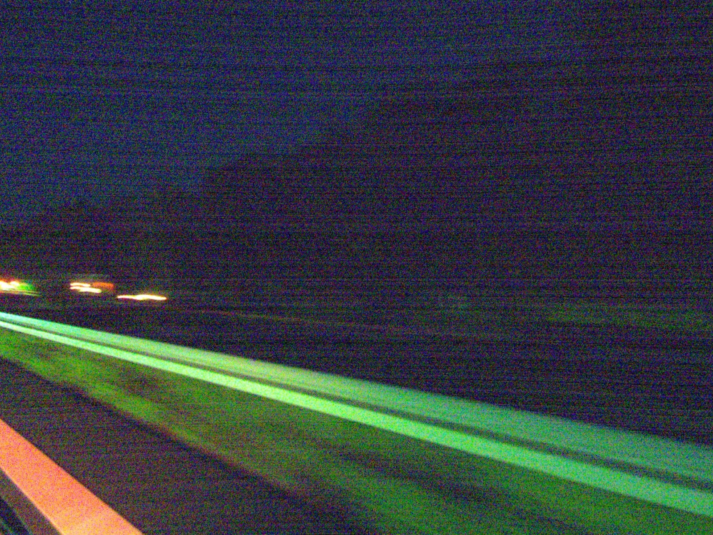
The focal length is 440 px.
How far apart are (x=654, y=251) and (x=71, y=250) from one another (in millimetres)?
76889

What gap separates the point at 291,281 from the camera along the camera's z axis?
3667 cm

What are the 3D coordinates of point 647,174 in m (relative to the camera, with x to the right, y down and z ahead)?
(13.58, -4.24, 21.58)

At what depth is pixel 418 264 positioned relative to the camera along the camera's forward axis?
107 ft

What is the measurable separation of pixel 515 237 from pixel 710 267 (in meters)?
8.67

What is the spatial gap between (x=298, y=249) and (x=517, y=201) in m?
18.1

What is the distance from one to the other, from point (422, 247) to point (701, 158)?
48.6 ft

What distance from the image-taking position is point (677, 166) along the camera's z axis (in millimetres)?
23013

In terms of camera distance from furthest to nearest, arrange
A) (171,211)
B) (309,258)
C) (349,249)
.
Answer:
(171,211) → (309,258) → (349,249)

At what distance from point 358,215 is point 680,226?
18.5 m

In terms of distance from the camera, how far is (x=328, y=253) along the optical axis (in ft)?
114

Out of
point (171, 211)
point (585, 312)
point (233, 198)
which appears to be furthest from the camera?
point (171, 211)

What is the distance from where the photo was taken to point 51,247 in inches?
2873

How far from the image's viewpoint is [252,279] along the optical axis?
130 ft

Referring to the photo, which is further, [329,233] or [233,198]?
[233,198]

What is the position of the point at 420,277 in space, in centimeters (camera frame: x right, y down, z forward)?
(424, 64, 3004)

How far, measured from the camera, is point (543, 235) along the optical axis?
25.0 metres

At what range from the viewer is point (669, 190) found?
22108 millimetres

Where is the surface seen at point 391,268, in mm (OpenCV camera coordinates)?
(2436, 35, 31154)

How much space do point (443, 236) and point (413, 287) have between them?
3800 mm

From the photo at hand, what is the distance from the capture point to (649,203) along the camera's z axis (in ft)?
72.5

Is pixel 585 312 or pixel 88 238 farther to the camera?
pixel 88 238

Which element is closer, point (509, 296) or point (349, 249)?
point (509, 296)
